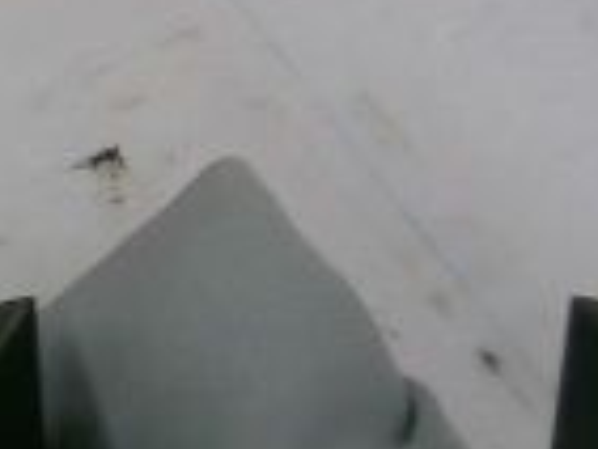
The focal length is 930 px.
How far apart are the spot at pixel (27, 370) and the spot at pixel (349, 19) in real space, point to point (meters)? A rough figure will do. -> 0.12 meters
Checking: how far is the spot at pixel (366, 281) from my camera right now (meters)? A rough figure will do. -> 0.16 meters
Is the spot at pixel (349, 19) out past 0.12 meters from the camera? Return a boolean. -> true
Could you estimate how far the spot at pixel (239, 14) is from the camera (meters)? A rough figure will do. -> 0.19 meters
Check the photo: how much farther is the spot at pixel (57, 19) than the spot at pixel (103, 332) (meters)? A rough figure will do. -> 0.09 meters
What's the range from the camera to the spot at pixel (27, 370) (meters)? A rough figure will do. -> 0.09 meters
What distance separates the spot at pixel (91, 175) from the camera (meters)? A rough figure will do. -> 0.17 meters
